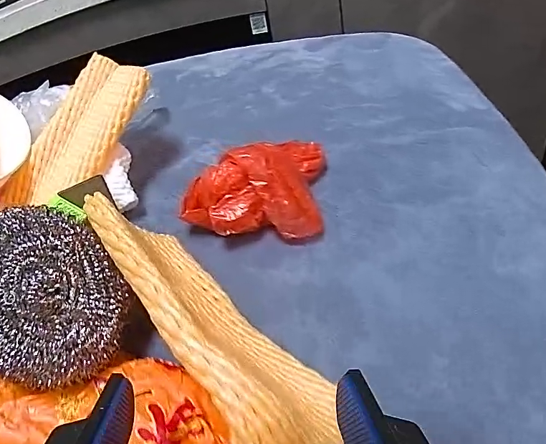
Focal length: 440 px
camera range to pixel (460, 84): 13 in
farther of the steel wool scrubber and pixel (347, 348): Pixel (347, 348)
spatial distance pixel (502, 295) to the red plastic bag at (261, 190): 5 in
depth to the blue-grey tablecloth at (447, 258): 8 in
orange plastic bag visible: Y
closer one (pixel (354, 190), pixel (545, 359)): Pixel (545, 359)
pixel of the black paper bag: Not in frame
